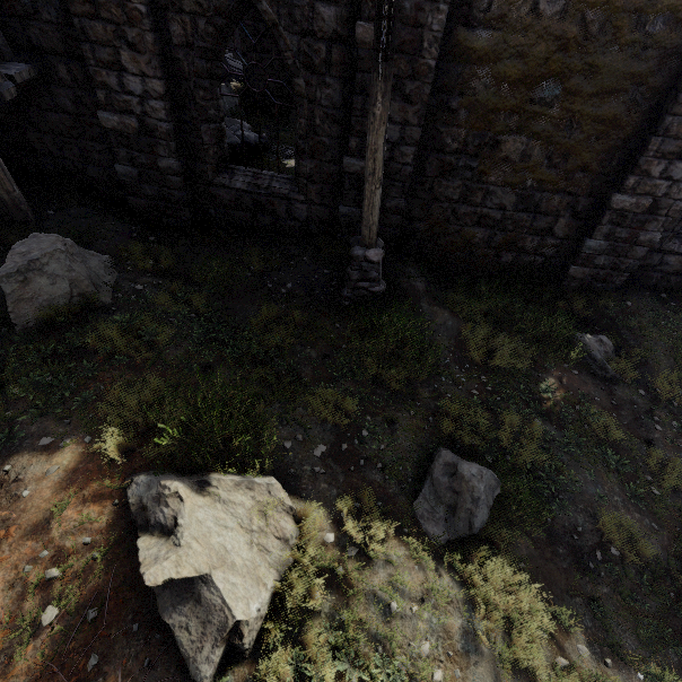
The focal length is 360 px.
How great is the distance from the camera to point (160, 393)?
4625mm

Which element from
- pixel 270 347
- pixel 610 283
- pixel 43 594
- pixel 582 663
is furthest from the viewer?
pixel 610 283

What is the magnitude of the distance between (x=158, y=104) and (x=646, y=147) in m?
8.85

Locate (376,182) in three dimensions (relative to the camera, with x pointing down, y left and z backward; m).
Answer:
(-2.48, -0.56, -5.58)

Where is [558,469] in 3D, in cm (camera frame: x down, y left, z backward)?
(190, -322, -531)

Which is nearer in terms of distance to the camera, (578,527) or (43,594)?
(43,594)

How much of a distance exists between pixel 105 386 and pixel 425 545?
4388mm

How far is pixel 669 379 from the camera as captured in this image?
6.80 metres

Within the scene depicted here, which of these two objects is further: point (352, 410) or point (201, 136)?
point (201, 136)

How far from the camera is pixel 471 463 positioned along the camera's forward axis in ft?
15.8

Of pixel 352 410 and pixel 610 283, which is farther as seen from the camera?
pixel 610 283

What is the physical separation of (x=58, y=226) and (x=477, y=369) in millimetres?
8311

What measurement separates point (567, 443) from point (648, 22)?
6.64m

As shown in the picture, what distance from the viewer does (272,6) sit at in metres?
5.71

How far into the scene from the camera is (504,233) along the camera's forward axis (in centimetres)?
796

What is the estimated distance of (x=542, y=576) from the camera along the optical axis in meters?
4.39

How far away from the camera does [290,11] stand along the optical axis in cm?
574

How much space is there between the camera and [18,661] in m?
2.94

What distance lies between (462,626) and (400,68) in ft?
25.1

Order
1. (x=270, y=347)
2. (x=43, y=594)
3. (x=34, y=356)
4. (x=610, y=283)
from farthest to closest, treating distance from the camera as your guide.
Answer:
(x=610, y=283), (x=270, y=347), (x=34, y=356), (x=43, y=594)

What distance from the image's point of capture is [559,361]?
23.2 ft

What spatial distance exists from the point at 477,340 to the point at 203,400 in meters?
4.68

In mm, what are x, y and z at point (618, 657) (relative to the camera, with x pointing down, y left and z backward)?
(3423, -3000, -3904)
